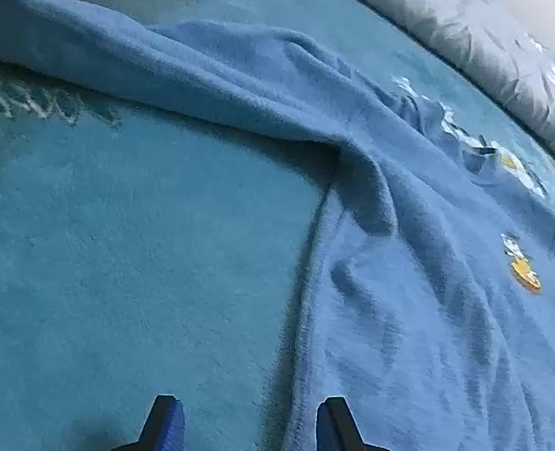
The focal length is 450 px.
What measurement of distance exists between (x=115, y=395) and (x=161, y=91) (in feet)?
0.48

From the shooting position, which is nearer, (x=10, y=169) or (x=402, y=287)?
(x=10, y=169)

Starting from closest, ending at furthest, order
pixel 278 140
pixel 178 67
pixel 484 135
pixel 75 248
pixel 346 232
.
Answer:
1. pixel 75 248
2. pixel 178 67
3. pixel 346 232
4. pixel 278 140
5. pixel 484 135

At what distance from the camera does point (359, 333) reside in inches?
7.80

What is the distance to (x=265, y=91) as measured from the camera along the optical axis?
267 mm

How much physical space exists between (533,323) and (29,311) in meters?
0.32

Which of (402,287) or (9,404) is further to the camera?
(402,287)

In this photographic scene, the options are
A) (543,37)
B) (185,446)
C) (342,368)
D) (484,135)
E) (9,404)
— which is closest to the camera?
(9,404)

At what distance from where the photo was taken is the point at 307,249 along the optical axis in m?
0.22

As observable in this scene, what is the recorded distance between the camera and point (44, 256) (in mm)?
149

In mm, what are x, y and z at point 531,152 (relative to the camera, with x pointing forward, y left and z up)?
(563, -356, 113)

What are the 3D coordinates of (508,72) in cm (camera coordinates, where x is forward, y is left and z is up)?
(56.7, -33.1, 22.9)

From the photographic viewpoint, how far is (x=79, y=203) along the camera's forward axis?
0.17 m

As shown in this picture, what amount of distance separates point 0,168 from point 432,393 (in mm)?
222

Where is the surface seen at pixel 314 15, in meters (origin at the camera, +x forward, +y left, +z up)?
(0.427, -0.040, 0.215)

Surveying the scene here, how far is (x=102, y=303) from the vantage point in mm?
151

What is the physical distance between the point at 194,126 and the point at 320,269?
0.10m

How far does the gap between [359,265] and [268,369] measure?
0.08m

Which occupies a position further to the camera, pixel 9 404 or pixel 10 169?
pixel 10 169

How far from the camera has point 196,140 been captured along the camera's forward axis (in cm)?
22.6

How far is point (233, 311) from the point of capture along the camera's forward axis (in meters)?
0.18

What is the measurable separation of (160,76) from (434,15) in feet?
1.56

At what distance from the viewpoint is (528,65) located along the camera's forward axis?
24.24 inches
